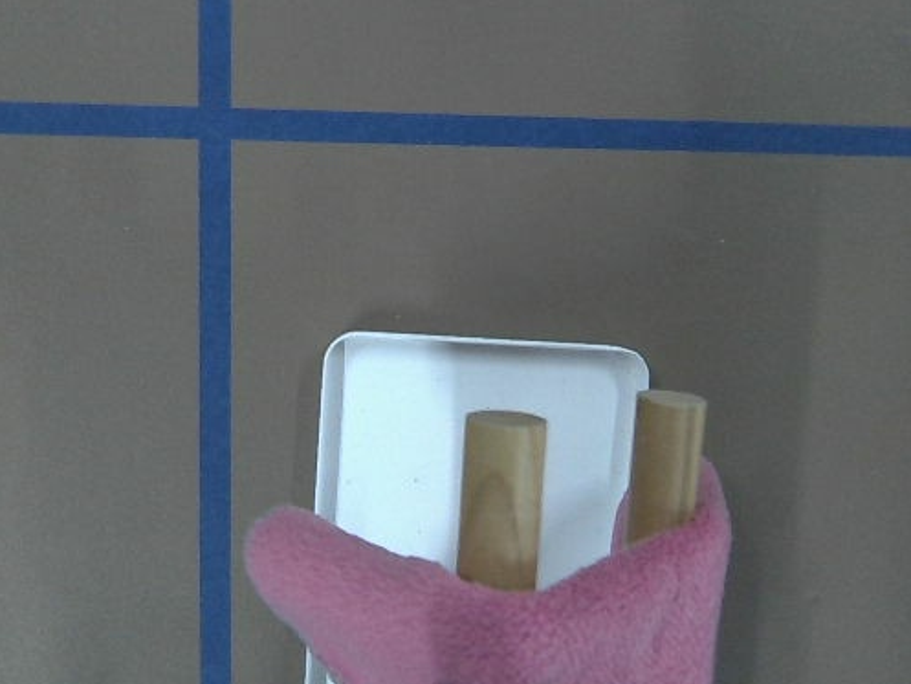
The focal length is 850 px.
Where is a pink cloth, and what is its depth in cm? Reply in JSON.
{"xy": [616, 642], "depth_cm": 15.0}
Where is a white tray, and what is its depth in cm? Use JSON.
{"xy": [400, 395], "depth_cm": 28.2}
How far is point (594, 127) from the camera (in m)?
0.281
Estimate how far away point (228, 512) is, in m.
0.281
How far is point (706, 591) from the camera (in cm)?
16.9
